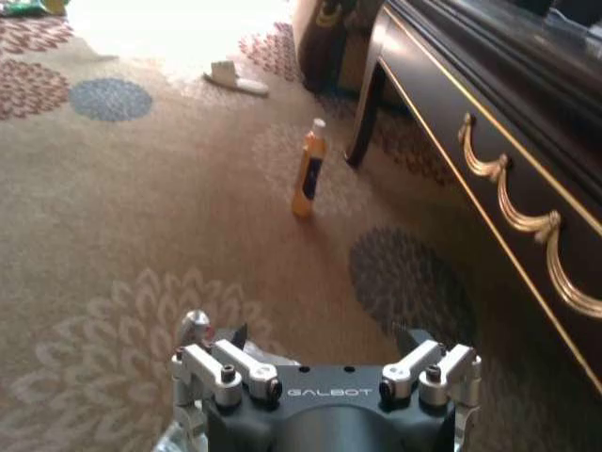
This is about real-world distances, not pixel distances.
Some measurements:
how far between the spot at pixel (340, 201) and the spot at pixel (462, 54)
About 18.8 inches.

how far between the spot at pixel (160, 40) and the spot at pixel (308, 97)
About 28.1 inches.

how far between the spot at pixel (282, 153) and the spot at pixel (154, 296)
About 23.7 inches.

Can you tell how far the spot at pixel (340, 201) is from the camera?
39.0 inches.

What's the depth to the spot at pixel (519, 178)?
Roughly 17.5 inches.

Hey, which is nearer the camera, the spot at pixel (308, 97) or the spot at pixel (154, 296)?
It's the spot at pixel (154, 296).

Which is further into the scene, the spot at pixel (462, 54) or the spot at pixel (282, 153)?
The spot at pixel (282, 153) is farther.

Along the viewing direction, how far away is the spot at pixel (160, 40)?
Somewhere near 55.8 inches.

